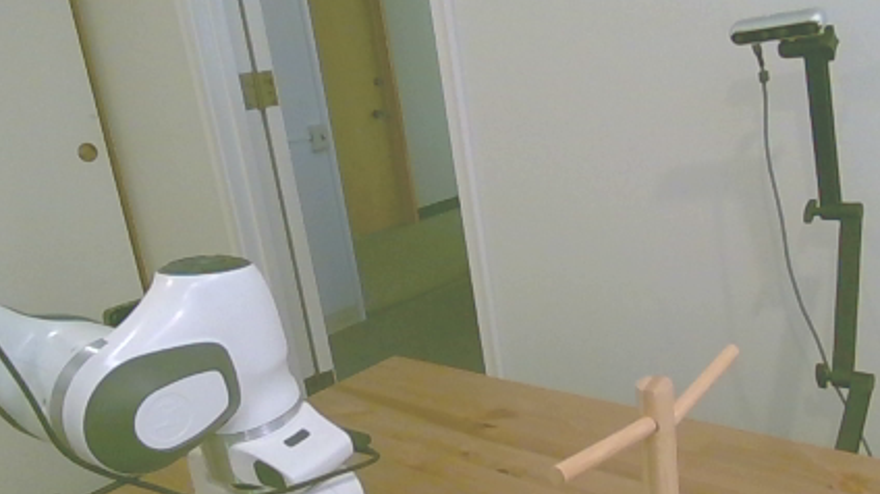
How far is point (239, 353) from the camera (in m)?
0.616
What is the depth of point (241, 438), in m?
0.634
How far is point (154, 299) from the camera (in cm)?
59.2
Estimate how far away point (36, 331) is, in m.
0.608
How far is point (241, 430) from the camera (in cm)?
63.2
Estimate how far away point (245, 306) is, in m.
0.617
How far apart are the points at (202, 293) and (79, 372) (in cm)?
9.4
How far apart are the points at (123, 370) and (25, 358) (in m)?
0.108
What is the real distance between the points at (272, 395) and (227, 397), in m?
0.054
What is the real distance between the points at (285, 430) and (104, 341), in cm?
15.2
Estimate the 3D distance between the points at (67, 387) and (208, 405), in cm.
9.1
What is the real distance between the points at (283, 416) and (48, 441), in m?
0.163
